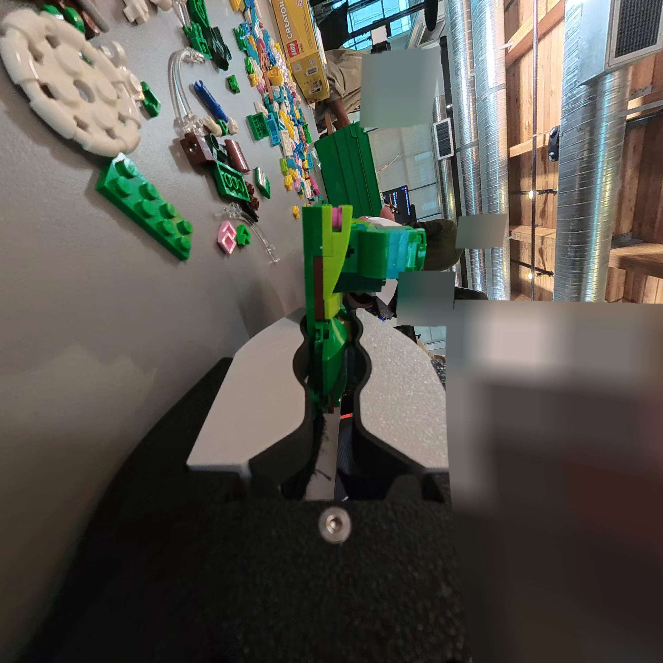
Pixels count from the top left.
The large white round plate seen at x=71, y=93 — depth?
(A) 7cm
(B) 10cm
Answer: A
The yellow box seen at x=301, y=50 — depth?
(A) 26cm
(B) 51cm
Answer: B
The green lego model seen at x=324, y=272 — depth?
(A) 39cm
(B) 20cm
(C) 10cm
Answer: C
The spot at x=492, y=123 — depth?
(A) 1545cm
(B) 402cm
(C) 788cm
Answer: B
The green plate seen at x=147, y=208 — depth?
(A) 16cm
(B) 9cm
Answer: B
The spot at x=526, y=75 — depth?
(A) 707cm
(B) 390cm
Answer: B
